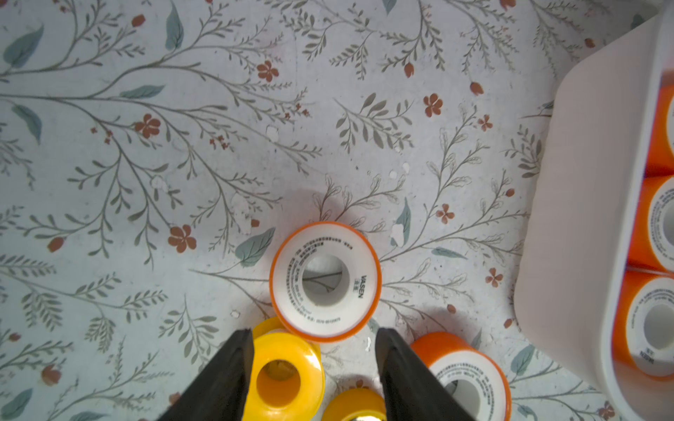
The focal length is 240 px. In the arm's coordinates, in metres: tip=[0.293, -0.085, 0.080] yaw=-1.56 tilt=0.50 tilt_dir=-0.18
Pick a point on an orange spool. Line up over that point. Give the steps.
Orange spool: at (326, 281)
Going straight down, the gripper lands at: (313, 296)
Offset right in the image ≈ 0.011 m
Offset up in the image ≈ 0.003 m
Image right, in the arm's axes = (cos(yaw), sin(yaw)) = (cos(-1.56), sin(-1.56)) = (0.011, -1.000)
Image up, in the arm's axes = (-sin(yaw), cos(yaw)) = (1.000, 0.011)
Move = offset right × image right + offset up × image up = 0.011 × (0.011, -1.000) + 0.003 × (1.000, 0.011) = (0.003, -0.011) m
Target = tip + move = (0.293, -0.085) + (0.003, -0.011) = (0.296, -0.096) m
Length of the move = √(0.003² + (-0.011)²) = 0.011 m
Lined up to begin with (within 0.02 m)? 0.011 < 0.02, so yes
